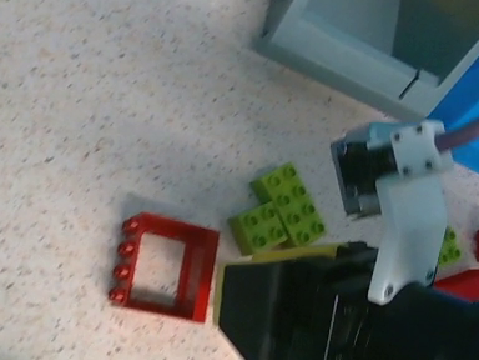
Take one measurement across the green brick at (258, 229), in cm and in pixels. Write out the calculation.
Actual span ≈ 3.6 cm
Opposite edges: (236, 239), (280, 220)
Apparent span = √((280 - 236)² + (239 - 220)²) = 48 px
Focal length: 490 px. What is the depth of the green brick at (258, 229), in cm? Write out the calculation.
Depth = focal length × actual span / apparent span = 490 × 3.6 / 48 = 36.8 cm
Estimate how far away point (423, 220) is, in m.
0.21
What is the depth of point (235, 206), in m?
0.38
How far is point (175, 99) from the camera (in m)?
0.37
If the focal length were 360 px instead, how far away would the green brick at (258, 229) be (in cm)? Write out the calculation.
Depth = focal length × actual span / apparent span = 360 × 3.6 / 48 = 27.0 cm
